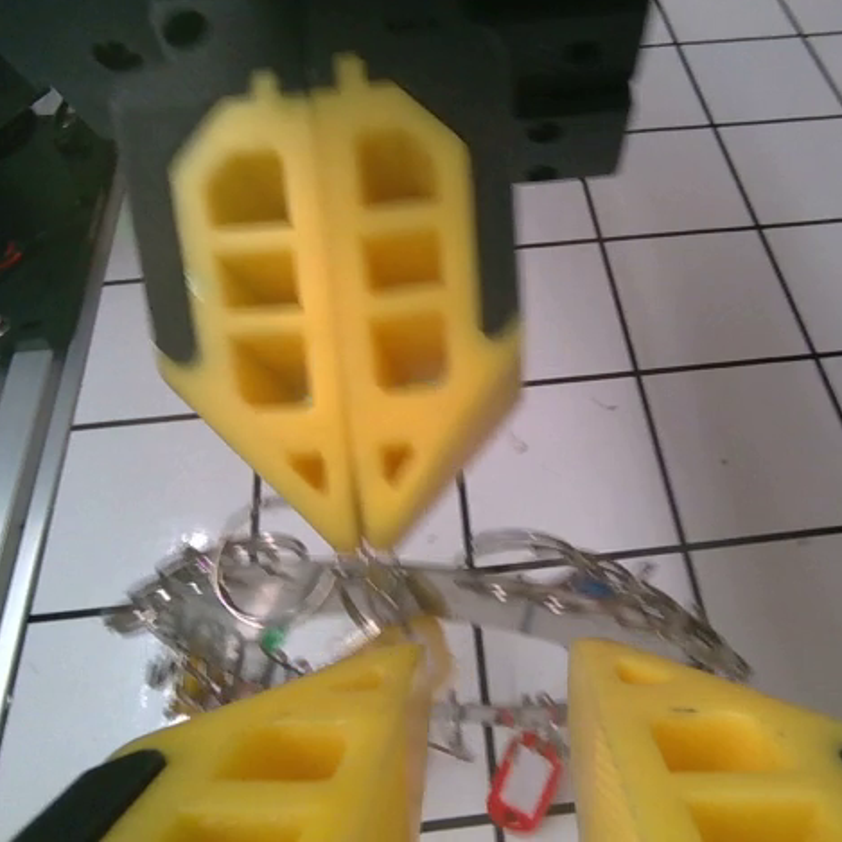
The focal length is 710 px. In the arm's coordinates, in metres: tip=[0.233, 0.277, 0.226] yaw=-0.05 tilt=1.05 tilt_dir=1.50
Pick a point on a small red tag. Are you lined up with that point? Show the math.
Small red tag: at (521, 780)
Where the gripper would land if it went straight down: (478, 814)
Error right in the picture ≈ 0.017 m
Error up in the picture ≈ 0.012 m
Picture right, in the arm's axes = (cos(yaw), sin(yaw)) = (cos(-0.05), sin(-0.05)) = (0.999, -0.050)
Picture up, in the arm's axes = (-sin(yaw), cos(yaw)) = (0.050, 0.999)
Move = error right · picture right + error up · picture up = 0.017 · (0.999, -0.050) + 0.012 · (0.050, 0.999) = (0.018, 0.011) m
New position = tip + move = (0.233, 0.277) + (0.018, 0.011) = (0.251, 0.288) m
Distance to move = √(0.018² + 0.011²) = 0.021 m
Lined up (within 0.02 m)? 0.021 ≥ 0.02, so no
